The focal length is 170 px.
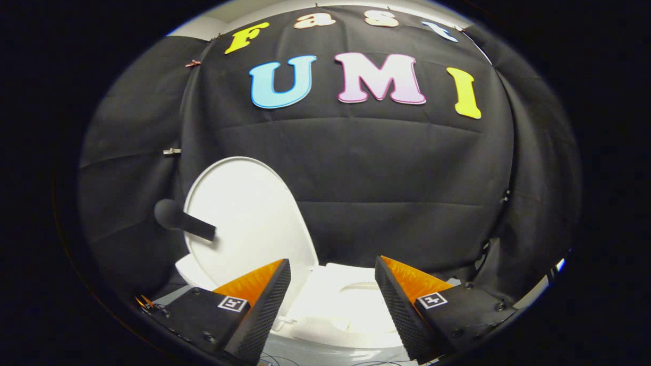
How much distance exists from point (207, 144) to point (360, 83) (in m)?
0.821

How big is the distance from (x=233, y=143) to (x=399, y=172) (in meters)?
0.768

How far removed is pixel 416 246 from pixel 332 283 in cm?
52.6

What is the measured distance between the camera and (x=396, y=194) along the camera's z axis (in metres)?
0.685

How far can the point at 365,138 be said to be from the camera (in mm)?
655

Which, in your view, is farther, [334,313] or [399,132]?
[399,132]

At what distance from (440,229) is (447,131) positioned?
20.72 inches

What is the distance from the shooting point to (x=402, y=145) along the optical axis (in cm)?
63.7

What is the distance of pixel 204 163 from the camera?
783 mm

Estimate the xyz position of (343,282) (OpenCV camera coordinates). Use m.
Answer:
(0.050, 0.335, 0.430)

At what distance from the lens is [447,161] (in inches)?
24.21

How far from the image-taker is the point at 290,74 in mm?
628

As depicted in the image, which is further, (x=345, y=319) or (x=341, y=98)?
(x=341, y=98)

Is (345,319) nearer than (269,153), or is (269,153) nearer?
(345,319)

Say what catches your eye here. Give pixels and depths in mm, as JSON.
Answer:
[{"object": "white seat", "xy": [355, 320], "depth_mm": 291}]

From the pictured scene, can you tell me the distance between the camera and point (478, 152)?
1.873ft

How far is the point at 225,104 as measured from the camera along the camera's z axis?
696 millimetres

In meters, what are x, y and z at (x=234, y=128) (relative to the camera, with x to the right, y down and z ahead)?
(-0.440, -0.306, 0.720)
